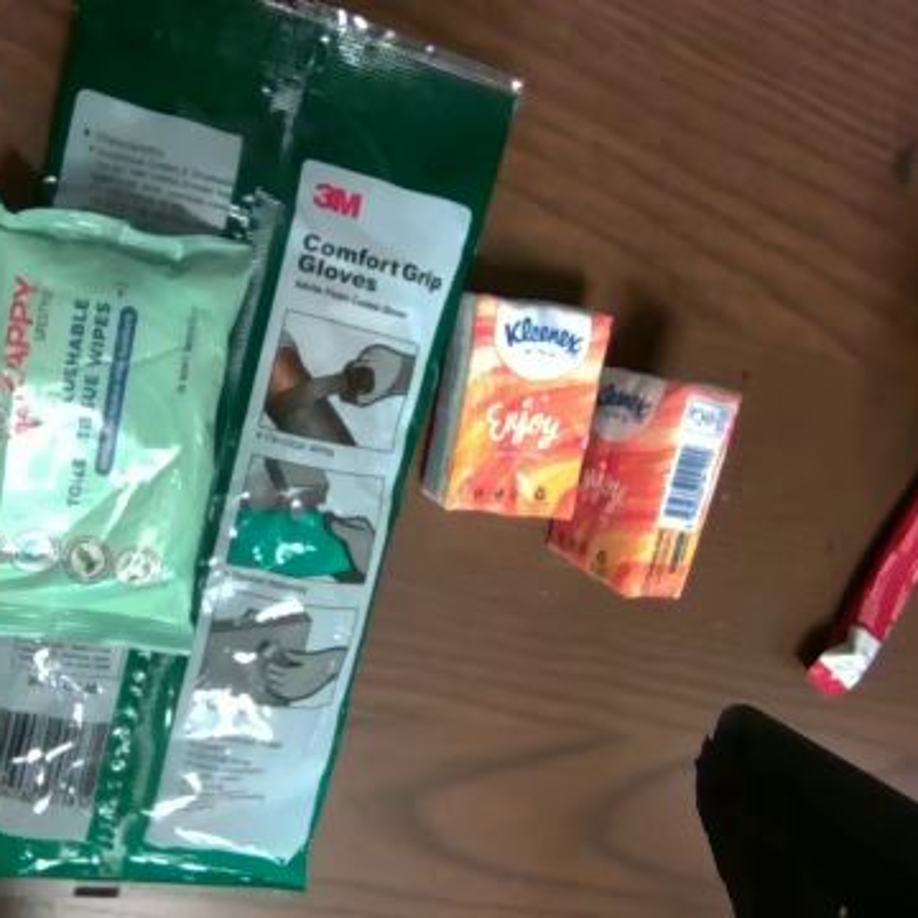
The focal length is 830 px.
Input: From the wrist camera view, is the barcode @ column 47, row 748 on the gripper's left side?
[A] No
[B] Yes
Output: [B]
Input: Needed: the hand-frame displacement taking the fingertips to the green glove pack @ column 274, row 128.
[A] right by 0.021 metres, up by 0.052 metres, forward by 0.202 metres
[B] left by 0.021 metres, up by 0.052 metres, forward by 0.202 metres
[C] left by 0.021 metres, down by 0.052 metres, forward by 0.202 metres
[D] right by 0.021 metres, down by 0.052 metres, forward by 0.202 metres
Output: [B]
Input: Are my fingertips within 0.2 metres of the red packet @ column 875, row 610?
[A] No
[B] Yes
Output: [A]
Input: Looking down the gripper's axis, how far ahead of the tips is the barcode @ column 47, row 748?
[A] 0.133 metres
[B] 0.065 metres
[C] 0.272 metres
Output: [A]
